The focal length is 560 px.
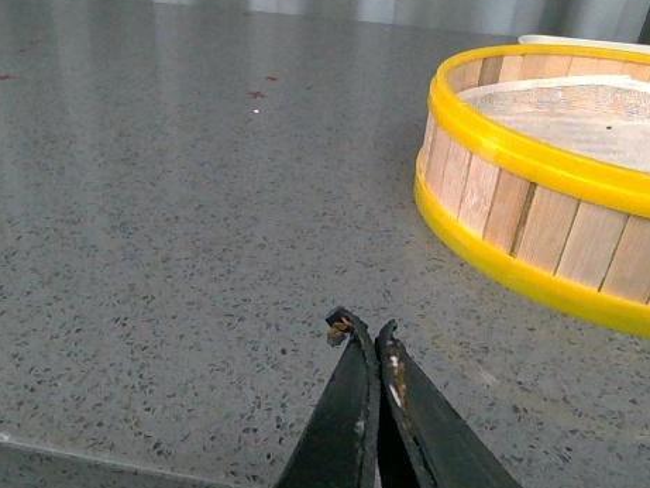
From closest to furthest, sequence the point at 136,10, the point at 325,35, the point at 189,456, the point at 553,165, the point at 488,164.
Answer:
the point at 189,456, the point at 553,165, the point at 488,164, the point at 325,35, the point at 136,10

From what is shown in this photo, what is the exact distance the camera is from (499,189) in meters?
0.239

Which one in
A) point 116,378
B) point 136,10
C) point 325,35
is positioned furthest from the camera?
point 136,10

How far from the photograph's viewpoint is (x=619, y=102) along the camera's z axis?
14.96 inches

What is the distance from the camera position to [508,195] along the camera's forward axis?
237 millimetres

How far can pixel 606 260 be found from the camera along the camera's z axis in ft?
0.727

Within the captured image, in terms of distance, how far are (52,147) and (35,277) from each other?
14.3 centimetres

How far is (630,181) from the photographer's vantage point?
0.667 feet

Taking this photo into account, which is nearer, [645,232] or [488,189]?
[645,232]

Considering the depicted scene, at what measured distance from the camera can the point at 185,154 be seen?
34.9 centimetres

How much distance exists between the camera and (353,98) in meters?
0.467

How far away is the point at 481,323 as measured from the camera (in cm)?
22.9

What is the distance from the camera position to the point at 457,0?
0.730m

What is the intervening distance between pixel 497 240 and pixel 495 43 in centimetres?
51.7

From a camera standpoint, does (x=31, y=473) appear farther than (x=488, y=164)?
No

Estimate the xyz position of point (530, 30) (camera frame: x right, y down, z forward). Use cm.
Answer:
(26.6, -27.6, 72.6)

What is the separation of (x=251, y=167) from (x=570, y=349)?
0.667ft

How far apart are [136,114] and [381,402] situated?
1.217 feet

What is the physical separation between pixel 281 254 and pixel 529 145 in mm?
117

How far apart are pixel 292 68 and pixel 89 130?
224mm

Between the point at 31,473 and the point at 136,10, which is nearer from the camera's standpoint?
the point at 31,473

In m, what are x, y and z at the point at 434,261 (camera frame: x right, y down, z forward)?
(0.051, 0.008, 0.265)

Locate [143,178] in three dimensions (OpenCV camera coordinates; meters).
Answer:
(-0.104, -0.038, 0.319)
